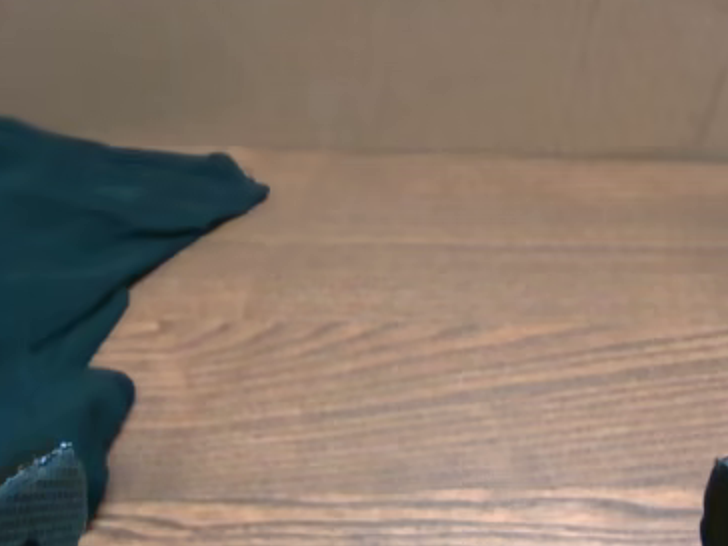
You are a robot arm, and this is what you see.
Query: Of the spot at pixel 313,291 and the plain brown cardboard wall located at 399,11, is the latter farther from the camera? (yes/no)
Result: Yes.
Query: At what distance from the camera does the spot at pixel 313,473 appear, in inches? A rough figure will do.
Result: 12 in.
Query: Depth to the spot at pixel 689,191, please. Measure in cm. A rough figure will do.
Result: 55 cm.
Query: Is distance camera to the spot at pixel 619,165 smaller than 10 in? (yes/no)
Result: No.
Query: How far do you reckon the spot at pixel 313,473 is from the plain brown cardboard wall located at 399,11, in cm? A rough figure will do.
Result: 37 cm.
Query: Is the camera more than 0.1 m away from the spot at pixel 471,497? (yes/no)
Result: Yes.
